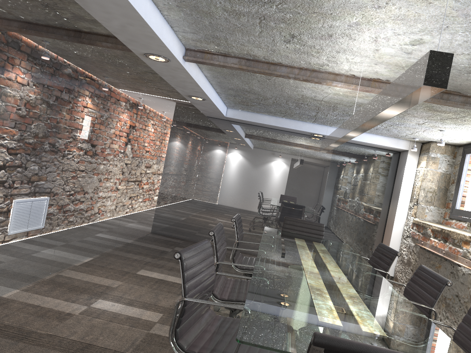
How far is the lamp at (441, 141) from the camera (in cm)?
465.2
